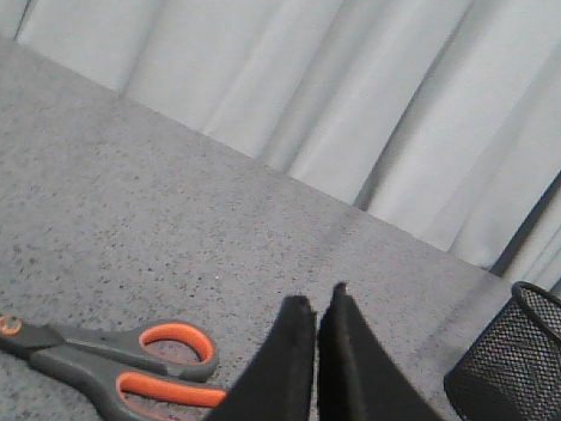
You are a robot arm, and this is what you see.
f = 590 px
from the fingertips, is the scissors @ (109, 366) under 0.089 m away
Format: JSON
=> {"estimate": false}
